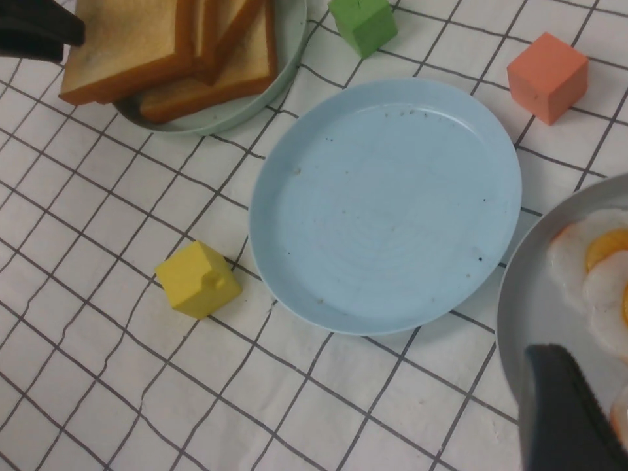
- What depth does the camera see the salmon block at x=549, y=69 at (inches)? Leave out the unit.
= 14.7
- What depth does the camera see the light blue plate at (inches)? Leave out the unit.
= 16.2
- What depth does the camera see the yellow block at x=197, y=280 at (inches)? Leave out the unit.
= 15.5
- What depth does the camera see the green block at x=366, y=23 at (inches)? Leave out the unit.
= 17.2
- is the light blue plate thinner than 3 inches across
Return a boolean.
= false
